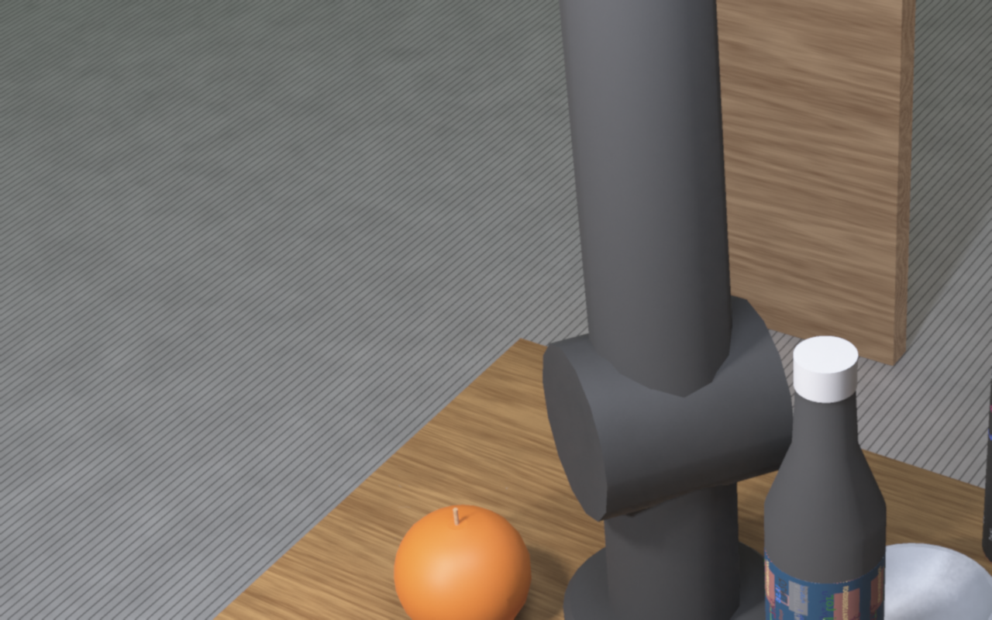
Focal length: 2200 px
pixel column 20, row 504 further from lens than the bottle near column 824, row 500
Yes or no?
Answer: yes
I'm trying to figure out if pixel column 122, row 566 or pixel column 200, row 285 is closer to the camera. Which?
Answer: That would be pixel column 122, row 566.
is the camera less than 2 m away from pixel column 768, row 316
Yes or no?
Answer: no
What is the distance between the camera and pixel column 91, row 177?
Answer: Its depth is about 3.04 m.
